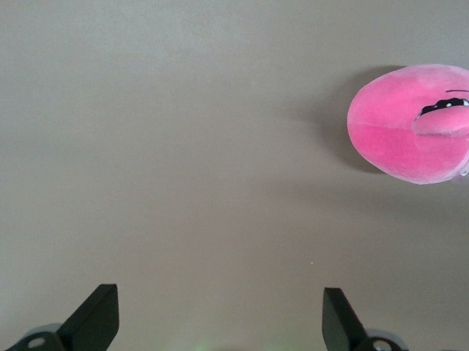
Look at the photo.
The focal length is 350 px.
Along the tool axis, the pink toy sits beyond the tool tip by 19 centimeters.
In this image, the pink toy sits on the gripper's right.
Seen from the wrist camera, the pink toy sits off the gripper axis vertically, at 10 centimeters up.
